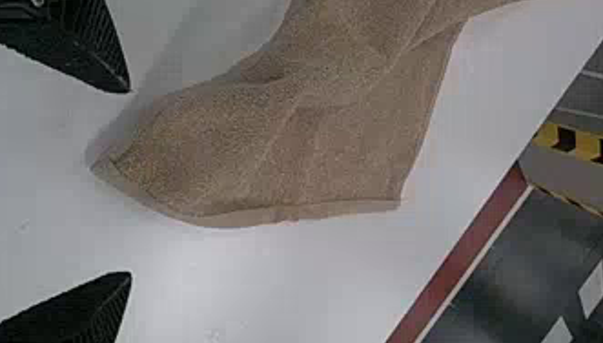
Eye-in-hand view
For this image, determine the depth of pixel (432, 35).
0.354 m
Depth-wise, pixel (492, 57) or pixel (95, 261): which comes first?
pixel (95, 261)
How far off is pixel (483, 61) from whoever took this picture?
0.438 m
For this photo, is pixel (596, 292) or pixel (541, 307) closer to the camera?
pixel (541, 307)
